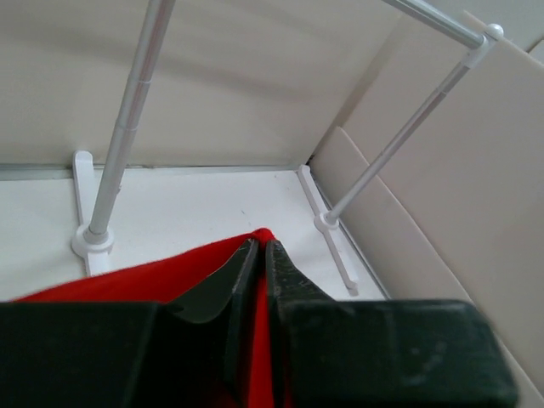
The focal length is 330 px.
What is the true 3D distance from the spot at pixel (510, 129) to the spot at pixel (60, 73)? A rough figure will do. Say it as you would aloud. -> Seventy-eight centimetres.
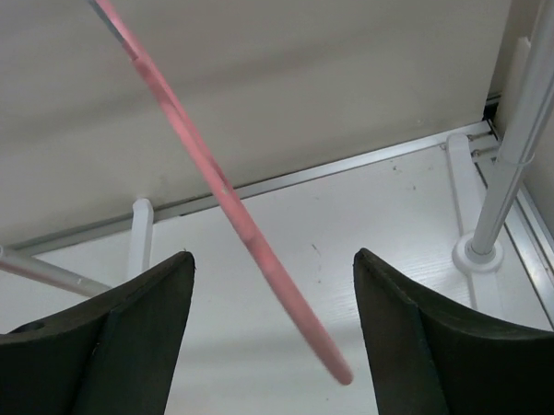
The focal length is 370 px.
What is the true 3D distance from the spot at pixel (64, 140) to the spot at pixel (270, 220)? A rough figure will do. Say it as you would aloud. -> Thirty-two centimetres.
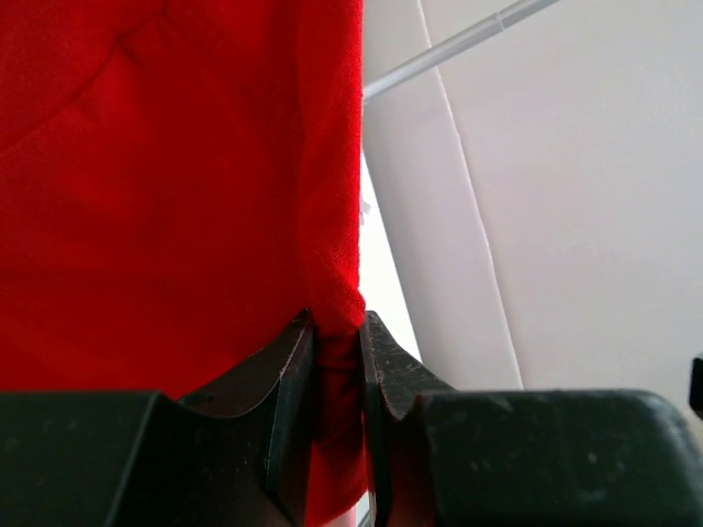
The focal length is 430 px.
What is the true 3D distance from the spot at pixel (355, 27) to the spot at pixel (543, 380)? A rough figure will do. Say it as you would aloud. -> Seventy centimetres.
